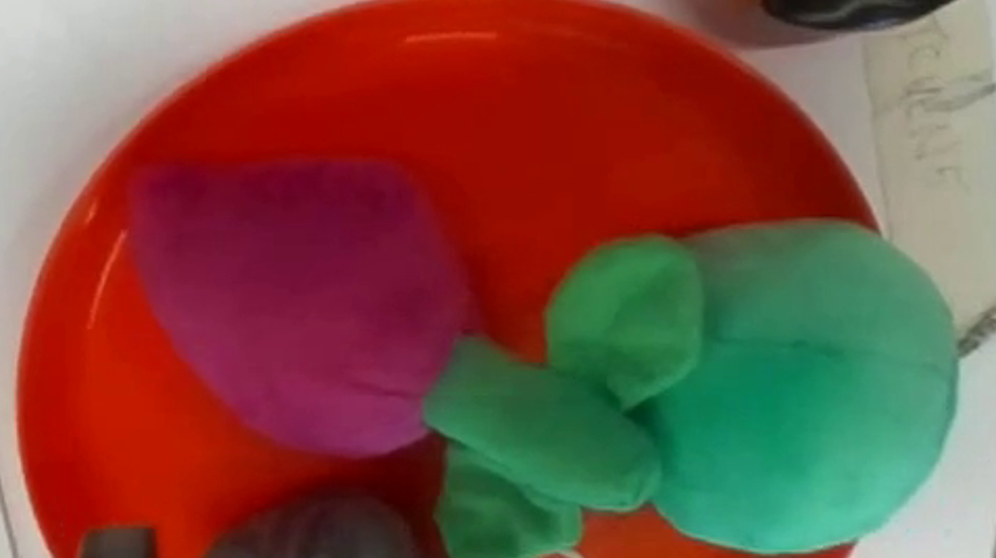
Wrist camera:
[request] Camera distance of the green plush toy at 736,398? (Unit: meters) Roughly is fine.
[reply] 0.28 meters
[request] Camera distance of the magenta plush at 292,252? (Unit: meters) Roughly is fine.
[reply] 0.29 meters
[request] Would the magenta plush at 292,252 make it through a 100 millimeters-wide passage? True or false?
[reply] true
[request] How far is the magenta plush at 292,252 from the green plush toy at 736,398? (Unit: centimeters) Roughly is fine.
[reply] 9 centimeters
